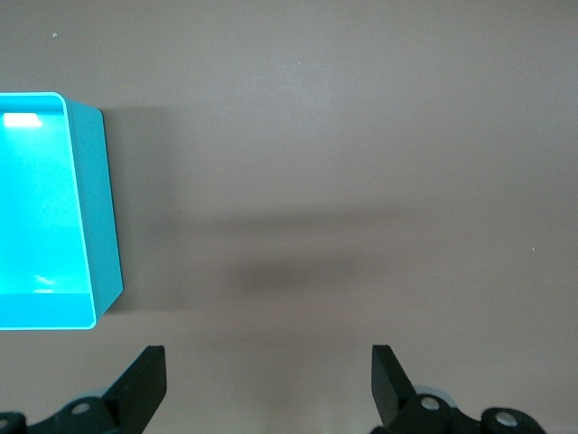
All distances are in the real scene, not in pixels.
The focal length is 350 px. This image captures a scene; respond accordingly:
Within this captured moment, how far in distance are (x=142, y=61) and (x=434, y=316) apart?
61.7 centimetres

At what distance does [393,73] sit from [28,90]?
0.544 m

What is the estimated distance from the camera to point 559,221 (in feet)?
1.819

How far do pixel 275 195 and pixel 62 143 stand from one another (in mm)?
341

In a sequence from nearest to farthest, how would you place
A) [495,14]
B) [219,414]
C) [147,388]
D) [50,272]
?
[147,388] < [495,14] < [50,272] < [219,414]

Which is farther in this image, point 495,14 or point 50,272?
point 50,272

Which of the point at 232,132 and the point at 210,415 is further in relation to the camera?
the point at 210,415

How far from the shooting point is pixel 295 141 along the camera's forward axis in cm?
53.2

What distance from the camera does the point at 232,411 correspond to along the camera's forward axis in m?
0.645

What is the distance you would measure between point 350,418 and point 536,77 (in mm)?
642

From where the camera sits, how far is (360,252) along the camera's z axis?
0.571 metres

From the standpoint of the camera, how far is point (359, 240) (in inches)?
22.32

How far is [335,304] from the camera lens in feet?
1.945

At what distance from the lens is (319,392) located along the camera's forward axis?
2.077 feet

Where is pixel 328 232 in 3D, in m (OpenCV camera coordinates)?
(0.059, 0.019, 0.564)

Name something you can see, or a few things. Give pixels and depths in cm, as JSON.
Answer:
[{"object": "teal bin", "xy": [86, 226], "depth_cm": 47.0}]

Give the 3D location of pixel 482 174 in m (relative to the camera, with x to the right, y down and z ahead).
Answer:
(0.296, -0.073, 0.539)

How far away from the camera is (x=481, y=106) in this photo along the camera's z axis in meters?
0.516
